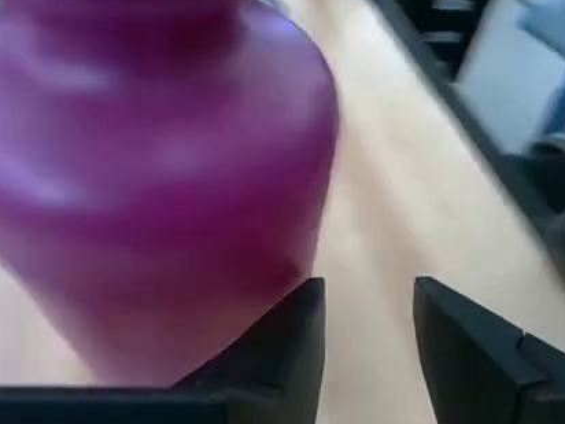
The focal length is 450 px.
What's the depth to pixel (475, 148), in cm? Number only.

27

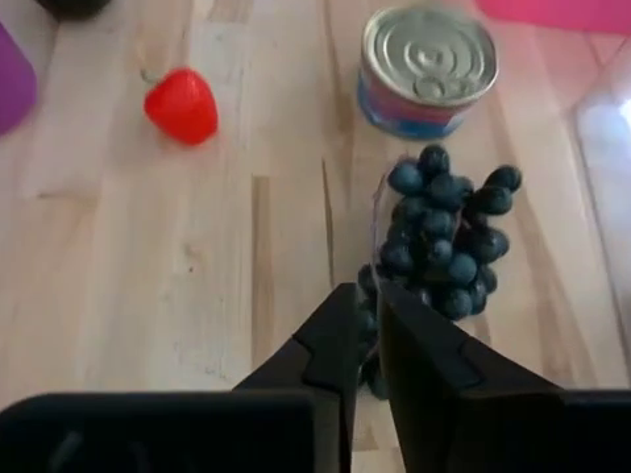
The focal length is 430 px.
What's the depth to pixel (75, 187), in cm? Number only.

25

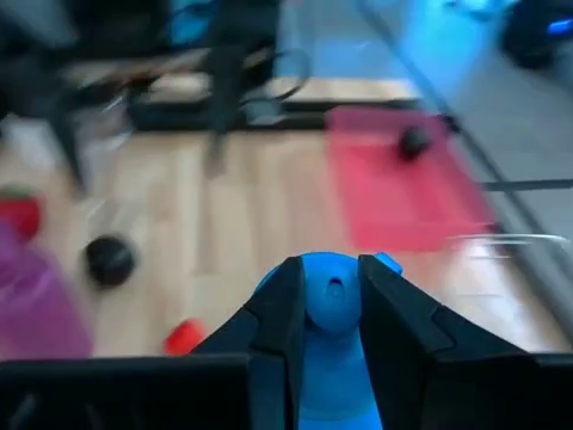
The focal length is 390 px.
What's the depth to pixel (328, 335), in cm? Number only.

9

